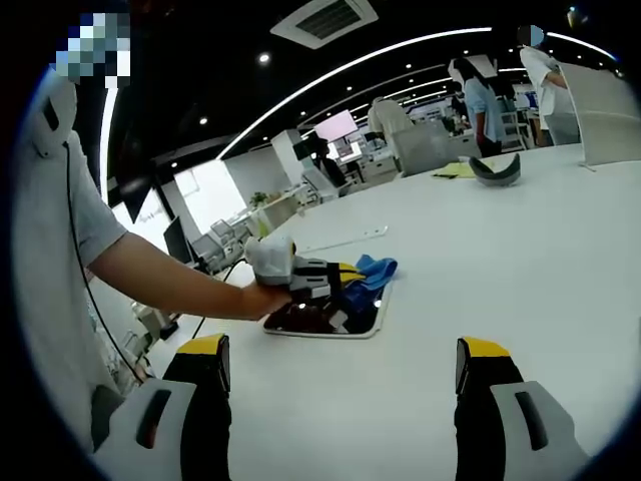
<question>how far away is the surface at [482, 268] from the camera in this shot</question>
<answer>Its depth is about 26.3 centimeters.</answer>
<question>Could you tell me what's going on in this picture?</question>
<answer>In a busy office, someone reaches across a white table with a handheld gripper toward a tray holding a blue cloth, while other people stand in the background.</answer>
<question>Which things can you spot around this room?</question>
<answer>There are tables, office chairs, a tray, a blue cloth, a handheld gripper, screens, ceiling lights and several people.</answer>
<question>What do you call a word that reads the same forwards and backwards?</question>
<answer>A palindrome</answer>
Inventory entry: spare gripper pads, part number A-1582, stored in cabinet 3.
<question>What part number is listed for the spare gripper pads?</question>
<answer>The part number listed is A-1582.</answer>
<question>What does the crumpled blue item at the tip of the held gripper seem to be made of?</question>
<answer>Soft fabric</answer>
